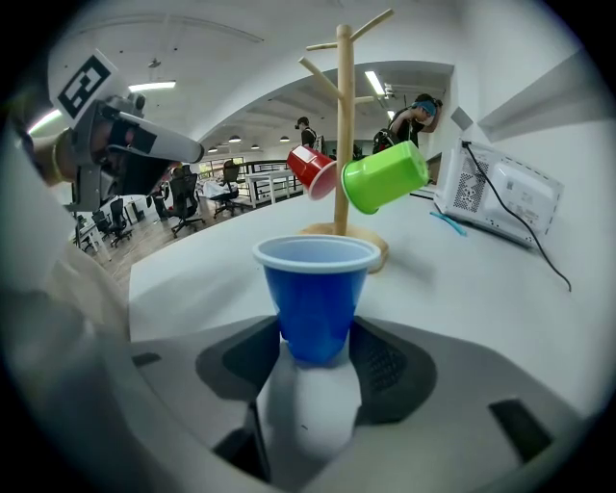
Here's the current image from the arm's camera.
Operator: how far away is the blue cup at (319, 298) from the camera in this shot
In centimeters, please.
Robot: ~7.7 cm.
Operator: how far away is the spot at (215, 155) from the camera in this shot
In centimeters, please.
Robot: ~395.6 cm.
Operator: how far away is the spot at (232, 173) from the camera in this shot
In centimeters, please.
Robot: ~259.3 cm.
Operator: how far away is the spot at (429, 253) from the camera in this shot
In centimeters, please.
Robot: ~21.5 cm.
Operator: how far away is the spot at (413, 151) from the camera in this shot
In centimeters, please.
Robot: ~10.7 cm.
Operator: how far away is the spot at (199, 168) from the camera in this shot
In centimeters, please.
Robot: ~385.2 cm.
